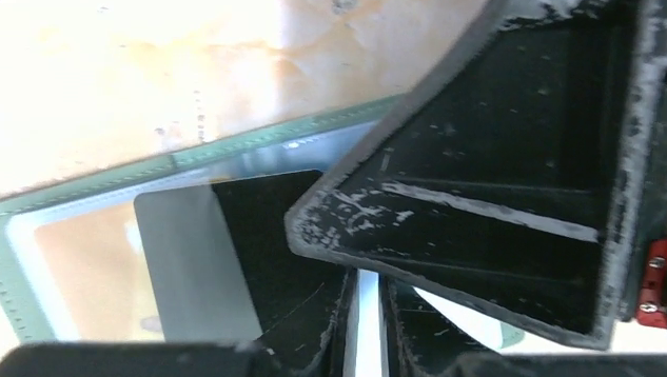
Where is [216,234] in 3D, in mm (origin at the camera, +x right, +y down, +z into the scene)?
(-35, 14, 140)

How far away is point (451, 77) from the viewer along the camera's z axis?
0.09 meters

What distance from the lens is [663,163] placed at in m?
0.07

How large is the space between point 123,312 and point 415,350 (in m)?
0.11

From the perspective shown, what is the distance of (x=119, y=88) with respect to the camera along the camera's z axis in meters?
0.14

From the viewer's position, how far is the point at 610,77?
0.08 m

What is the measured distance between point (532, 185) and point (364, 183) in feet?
0.12

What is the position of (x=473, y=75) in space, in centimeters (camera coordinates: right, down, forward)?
(2.7, -2.1, 8.5)

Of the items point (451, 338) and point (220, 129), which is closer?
point (451, 338)

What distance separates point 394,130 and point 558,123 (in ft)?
0.11

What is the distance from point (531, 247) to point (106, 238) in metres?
0.12

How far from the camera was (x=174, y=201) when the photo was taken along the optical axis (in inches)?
5.51

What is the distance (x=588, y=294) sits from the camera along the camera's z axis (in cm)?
8.5

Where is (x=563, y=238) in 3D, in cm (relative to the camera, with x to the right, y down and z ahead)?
(4.7, 1.0, 8.9)

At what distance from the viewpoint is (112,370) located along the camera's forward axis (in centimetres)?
3.3

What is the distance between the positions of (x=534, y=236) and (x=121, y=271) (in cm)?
12.1

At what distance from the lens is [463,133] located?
3.60 inches

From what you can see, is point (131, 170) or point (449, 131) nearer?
point (449, 131)

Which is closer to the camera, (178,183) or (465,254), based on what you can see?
(465,254)

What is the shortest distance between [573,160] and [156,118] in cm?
11.3

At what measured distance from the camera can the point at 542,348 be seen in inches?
6.97

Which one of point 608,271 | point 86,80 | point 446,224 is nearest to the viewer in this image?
point 608,271

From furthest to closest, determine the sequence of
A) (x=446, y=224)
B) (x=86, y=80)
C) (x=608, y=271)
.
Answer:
(x=86, y=80), (x=446, y=224), (x=608, y=271)
